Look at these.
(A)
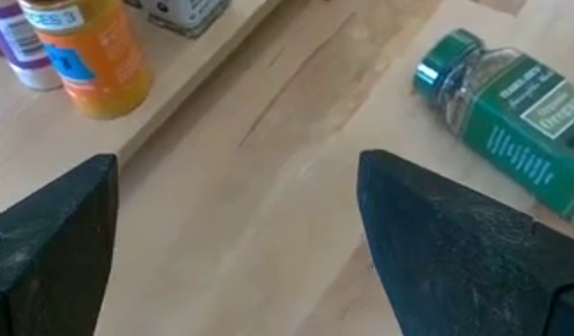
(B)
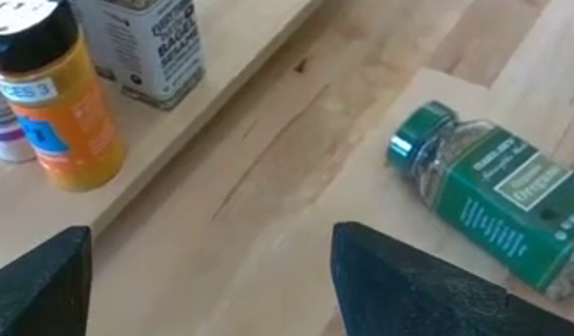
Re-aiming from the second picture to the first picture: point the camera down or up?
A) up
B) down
B) down
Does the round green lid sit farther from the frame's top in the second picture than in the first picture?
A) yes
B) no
A) yes
